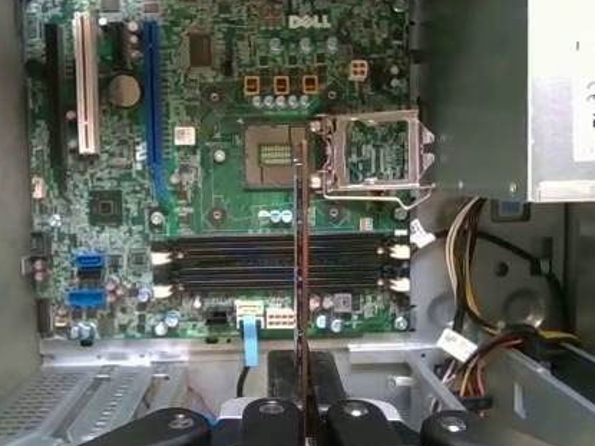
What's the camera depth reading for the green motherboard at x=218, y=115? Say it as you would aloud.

thirty-six centimetres

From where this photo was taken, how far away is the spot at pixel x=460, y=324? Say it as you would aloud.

thirty-seven centimetres

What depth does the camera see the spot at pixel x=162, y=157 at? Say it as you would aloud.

thirty-five centimetres

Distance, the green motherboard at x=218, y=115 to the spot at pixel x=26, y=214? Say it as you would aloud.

fourteen centimetres

